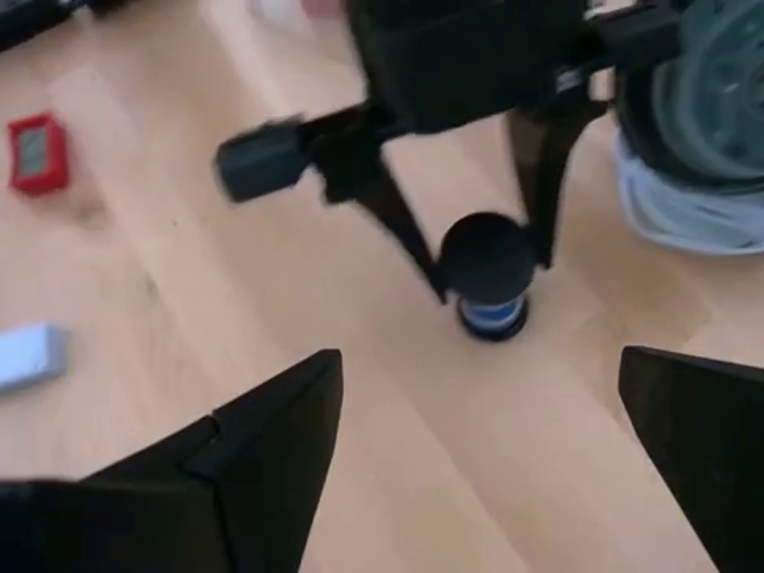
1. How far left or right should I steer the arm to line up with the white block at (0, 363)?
Left: 29.0 cm.
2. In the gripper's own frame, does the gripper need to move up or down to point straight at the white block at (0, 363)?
Down.
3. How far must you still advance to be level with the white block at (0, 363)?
19.0 cm.
